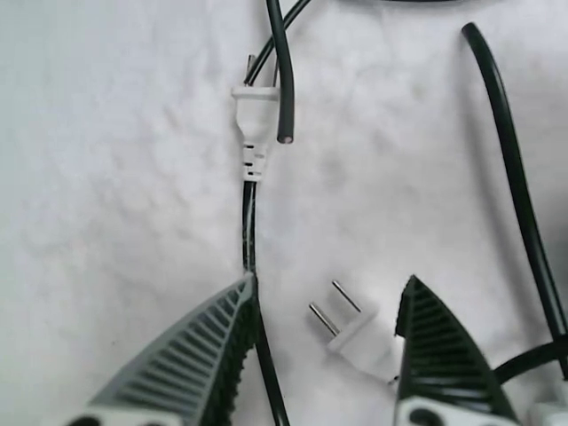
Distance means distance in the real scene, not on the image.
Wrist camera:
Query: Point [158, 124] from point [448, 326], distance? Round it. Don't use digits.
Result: six inches
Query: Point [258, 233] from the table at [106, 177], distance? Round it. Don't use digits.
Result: three inches
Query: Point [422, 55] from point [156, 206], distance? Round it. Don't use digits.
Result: five inches
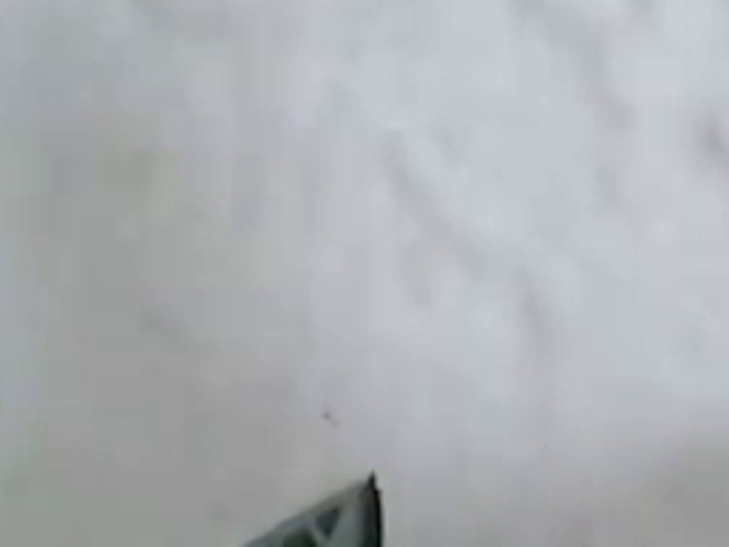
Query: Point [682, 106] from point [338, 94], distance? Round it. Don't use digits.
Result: two inches
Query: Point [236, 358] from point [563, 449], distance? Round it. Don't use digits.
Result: two inches
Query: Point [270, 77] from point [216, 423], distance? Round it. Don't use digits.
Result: two inches
